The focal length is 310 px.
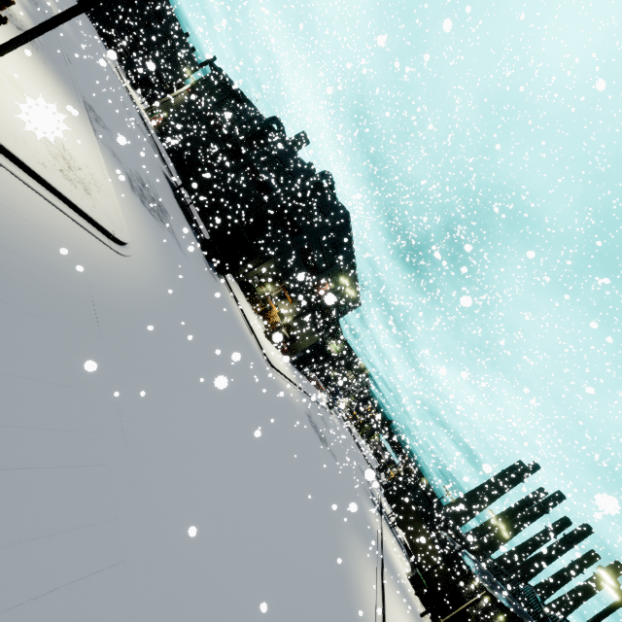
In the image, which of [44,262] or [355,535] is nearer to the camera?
[44,262]

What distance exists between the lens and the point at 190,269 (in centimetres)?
1869

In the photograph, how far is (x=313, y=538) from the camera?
478 inches

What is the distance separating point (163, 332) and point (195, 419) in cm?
311

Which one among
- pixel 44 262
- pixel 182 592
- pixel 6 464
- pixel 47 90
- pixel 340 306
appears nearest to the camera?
pixel 6 464

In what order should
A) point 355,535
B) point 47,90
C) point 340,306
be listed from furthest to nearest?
point 340,306
point 355,535
point 47,90

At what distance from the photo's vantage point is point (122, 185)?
51.3ft

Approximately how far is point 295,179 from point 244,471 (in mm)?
36095

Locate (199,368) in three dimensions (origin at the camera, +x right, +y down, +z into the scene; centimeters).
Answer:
(-403, 209, 1126)

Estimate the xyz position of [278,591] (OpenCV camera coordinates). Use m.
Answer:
(-0.81, 7.01, 7.77)

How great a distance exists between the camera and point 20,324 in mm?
5172

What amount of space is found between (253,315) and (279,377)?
8058 millimetres

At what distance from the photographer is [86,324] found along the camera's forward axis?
6734mm

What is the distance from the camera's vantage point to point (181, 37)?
67.2 m

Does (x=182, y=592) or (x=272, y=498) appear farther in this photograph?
(x=272, y=498)

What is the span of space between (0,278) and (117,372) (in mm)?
2628

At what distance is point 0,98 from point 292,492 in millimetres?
15913

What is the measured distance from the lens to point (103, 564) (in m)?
4.19

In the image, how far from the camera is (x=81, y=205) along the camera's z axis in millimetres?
9094

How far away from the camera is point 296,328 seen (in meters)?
39.5

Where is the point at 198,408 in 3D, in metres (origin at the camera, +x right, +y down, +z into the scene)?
(-3.39, 2.95, 9.39)

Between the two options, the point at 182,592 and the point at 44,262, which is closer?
the point at 182,592

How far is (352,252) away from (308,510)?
33.6 meters
